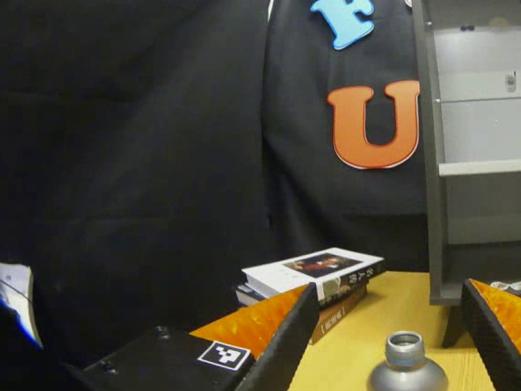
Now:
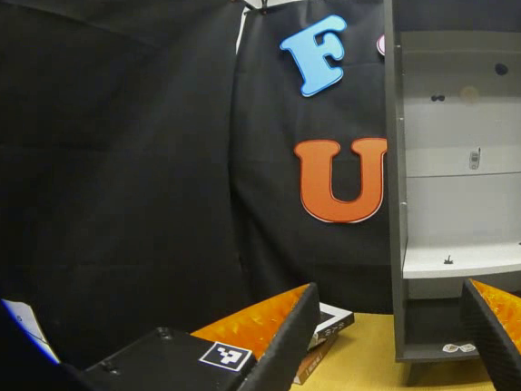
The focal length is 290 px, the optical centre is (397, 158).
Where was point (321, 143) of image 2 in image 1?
[354, 90]
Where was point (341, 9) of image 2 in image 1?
out of view
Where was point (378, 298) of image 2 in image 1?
[410, 249]
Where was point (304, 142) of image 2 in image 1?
[337, 90]
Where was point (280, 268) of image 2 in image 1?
[310, 219]
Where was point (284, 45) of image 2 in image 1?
[314, 7]
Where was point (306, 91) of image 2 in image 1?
[338, 44]
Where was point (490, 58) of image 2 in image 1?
out of view
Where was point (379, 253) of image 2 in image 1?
[415, 199]
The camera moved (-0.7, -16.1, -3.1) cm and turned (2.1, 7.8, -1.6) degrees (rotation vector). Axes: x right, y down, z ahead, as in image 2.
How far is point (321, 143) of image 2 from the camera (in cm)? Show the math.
Match in image 1: (354, 90)
Lens distortion: too large to triangulate
Depth by eye ≈ 87.6 cm
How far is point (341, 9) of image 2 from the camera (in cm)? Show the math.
Match in image 1: out of view, so can't triangulate
Depth by eye ≈ 101.0 cm
